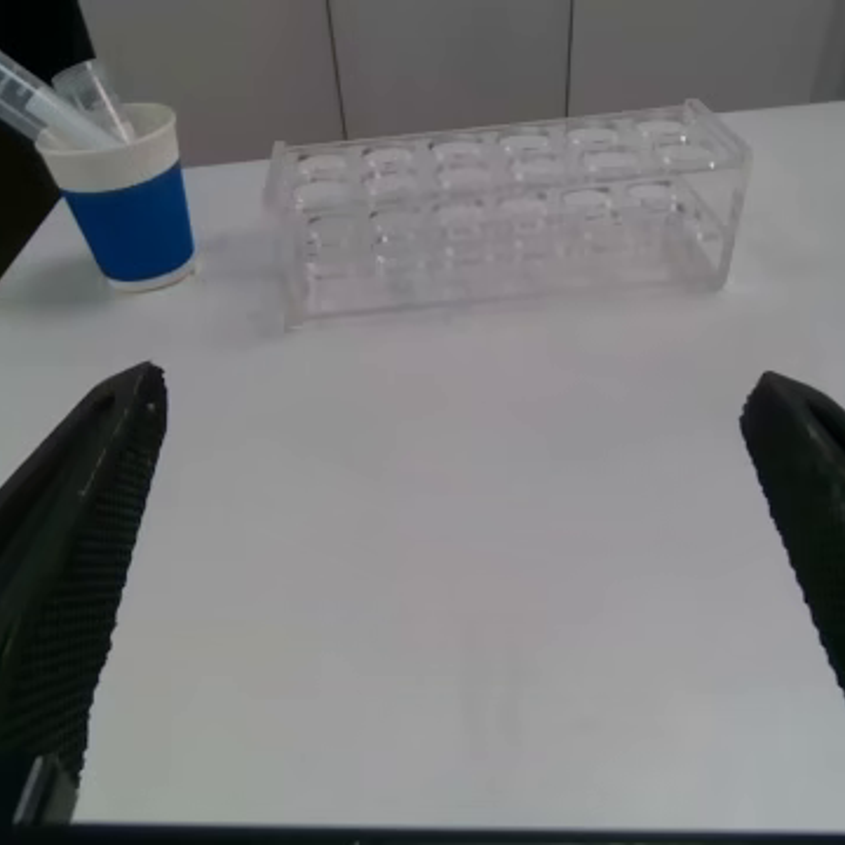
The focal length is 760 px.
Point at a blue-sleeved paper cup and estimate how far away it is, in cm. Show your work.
Pixel: (123, 184)
Opposite edges: (112, 149), (158, 287)
Span in pixels = √((158 − 112)² + (287 − 149)²) = 145 px
Real span ≈ 8.6 cm
Distance = focal length × real span ÷ span in pixels = 760 × 8.6 ÷ 145 = 45.1 cm
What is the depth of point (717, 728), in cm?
22.8
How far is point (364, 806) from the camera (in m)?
0.221
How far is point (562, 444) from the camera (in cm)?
32.8
